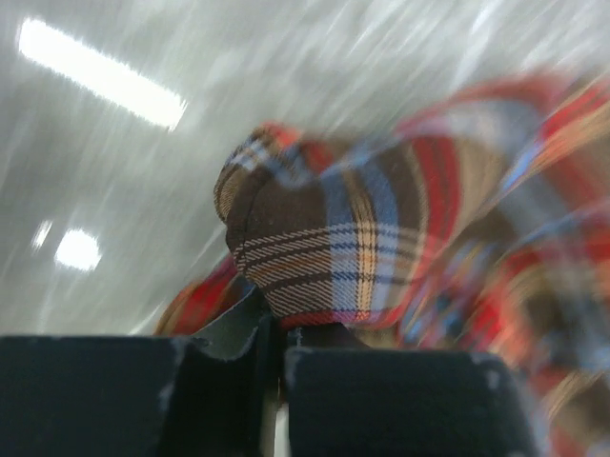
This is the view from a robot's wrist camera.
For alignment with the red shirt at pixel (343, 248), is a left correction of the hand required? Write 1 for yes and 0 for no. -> 0
